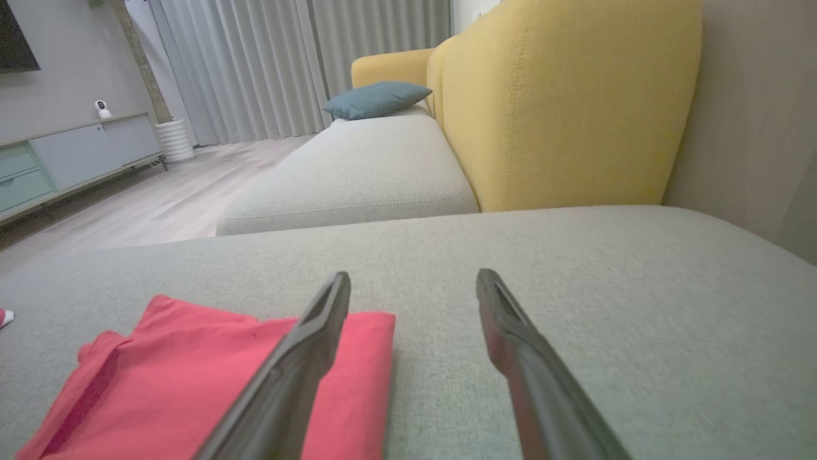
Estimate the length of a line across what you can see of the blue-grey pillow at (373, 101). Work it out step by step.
True size ≈ 54.6 cm
Endpoints: (329, 113), (425, 87)
Size in the image = sqrt((425 - 329)^2 + (113 - 87)^2) = 99 px
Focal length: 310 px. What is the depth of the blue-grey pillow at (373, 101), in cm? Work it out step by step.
Depth = focal length * true size / size in the image = 310 * 54.6 / 99 = 171.0 cm
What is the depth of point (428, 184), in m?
0.653
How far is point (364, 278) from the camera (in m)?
0.305
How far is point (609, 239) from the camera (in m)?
0.341
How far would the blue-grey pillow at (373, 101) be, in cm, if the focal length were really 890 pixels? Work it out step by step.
Depth = focal length * true size / size in the image = 890 * 54.6 / 99 = 490.8 cm
